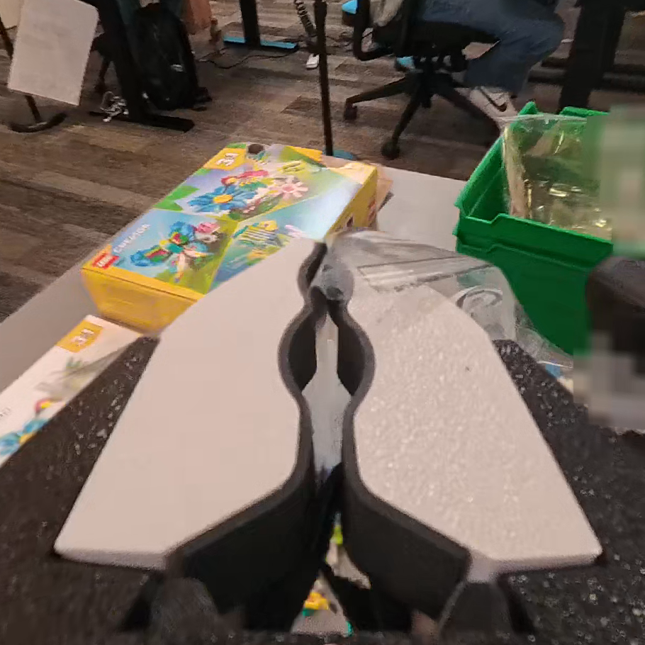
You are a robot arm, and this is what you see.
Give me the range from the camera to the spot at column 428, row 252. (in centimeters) The depth is 28.9 cm.
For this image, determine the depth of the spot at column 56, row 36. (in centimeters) Approximately 235.1 cm.
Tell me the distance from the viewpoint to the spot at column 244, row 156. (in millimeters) Maybe 649 mm.
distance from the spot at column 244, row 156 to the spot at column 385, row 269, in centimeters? The distance is about 57.6 cm.
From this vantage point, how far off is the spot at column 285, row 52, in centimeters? The spot at column 285, row 52 sits about 312.1 cm away.
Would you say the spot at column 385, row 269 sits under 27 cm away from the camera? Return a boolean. true
